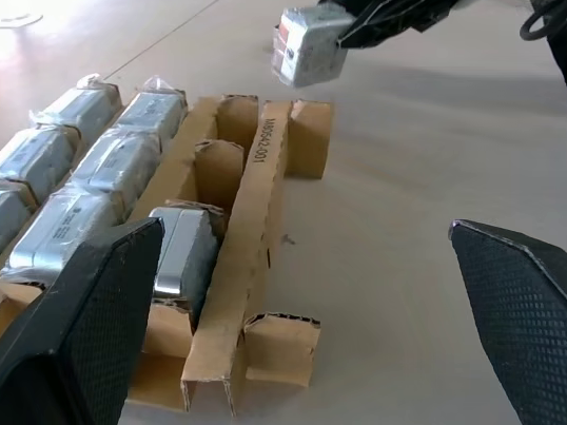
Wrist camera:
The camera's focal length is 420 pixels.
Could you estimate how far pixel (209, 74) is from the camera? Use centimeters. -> about 36.0cm
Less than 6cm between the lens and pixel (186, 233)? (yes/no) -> no
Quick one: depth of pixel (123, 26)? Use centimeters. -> about 43.7cm
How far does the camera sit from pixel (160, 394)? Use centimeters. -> about 15.2cm
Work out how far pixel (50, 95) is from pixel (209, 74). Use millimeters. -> about 133mm
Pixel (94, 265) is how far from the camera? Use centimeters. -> about 6.9cm
